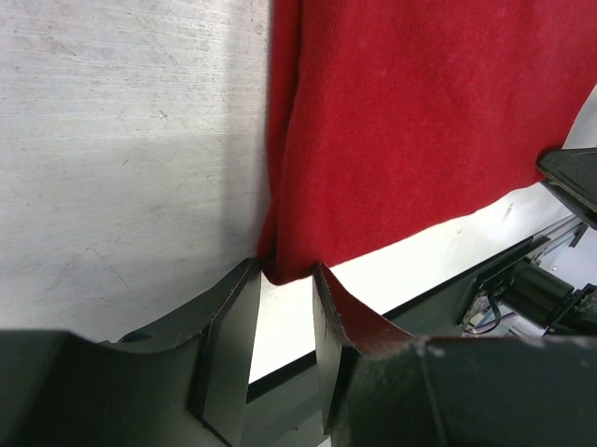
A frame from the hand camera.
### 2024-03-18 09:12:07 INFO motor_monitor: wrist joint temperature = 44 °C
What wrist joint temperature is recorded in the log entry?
44 °C

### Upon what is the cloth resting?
The cloth is resting on a pale, lightly scratched flat surface.

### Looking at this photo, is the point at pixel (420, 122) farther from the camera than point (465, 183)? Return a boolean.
False

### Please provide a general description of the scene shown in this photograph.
A piece of red fabric lies on a pale, lightly scratched surface, with one corner positioned at the tips of two dark gripper fingers. Another dark, jaw-like object touches the fabric at the right edge of the view. Beyond the edge of the surface, dark equipment and some cables are partly visible.

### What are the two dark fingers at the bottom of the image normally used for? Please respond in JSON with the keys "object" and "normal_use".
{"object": "gripper fingers", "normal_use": "grasping and holding objects"}

